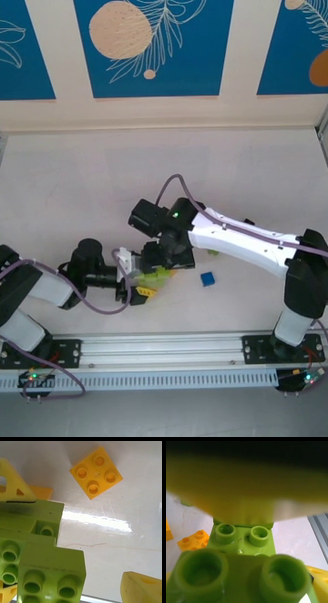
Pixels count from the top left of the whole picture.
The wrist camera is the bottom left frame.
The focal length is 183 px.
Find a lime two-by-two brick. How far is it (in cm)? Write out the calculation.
Pixel: (52, 585)
Endpoints: (18, 577), (82, 587)
Size in the image = √((82 - 18)² + (587 - 577)²) = 65 px
Actual size ≈ 3.0 cm
Depth = focal length · actual size / size in the image = 183 · 3.0 / 65 = 8.4 cm
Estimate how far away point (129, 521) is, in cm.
19.8
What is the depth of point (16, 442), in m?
0.181
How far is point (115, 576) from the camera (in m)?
0.230
